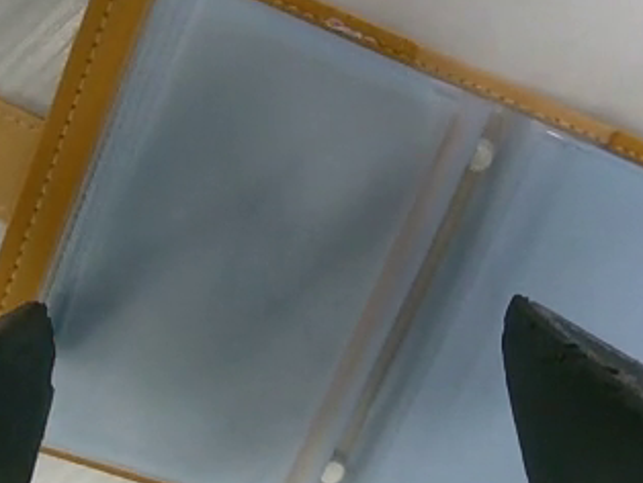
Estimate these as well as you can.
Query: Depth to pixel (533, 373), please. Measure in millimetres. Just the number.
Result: 134
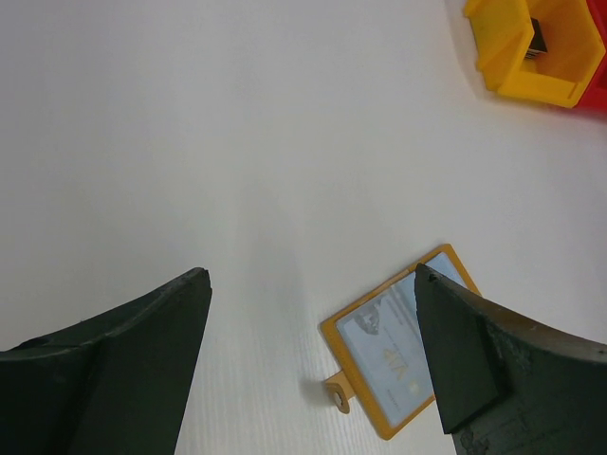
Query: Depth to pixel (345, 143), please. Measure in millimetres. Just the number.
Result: 366
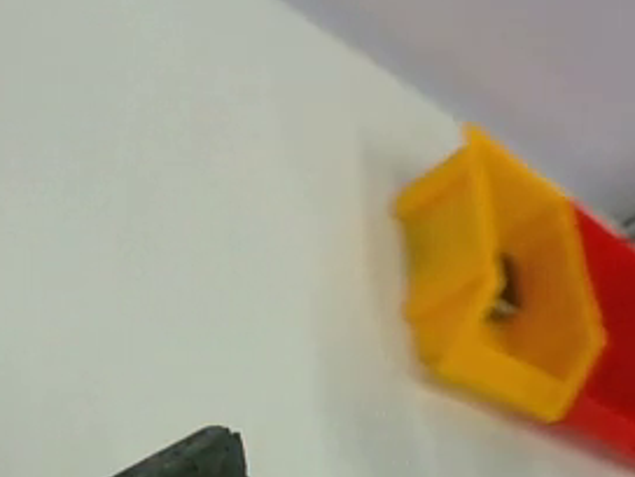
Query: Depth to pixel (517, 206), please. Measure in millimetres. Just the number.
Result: 685
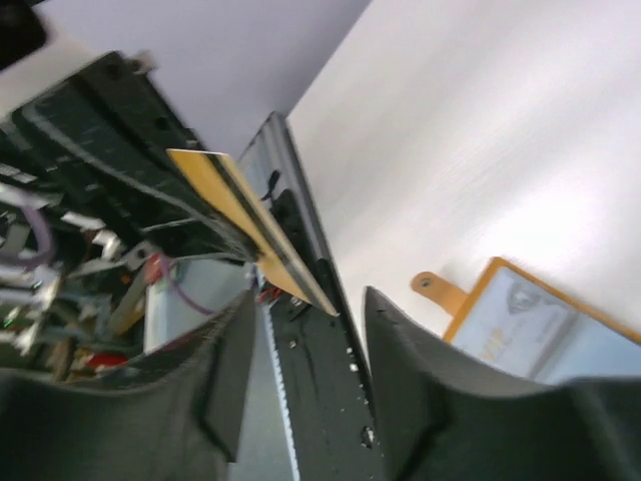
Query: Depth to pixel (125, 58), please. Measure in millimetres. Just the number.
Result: 188
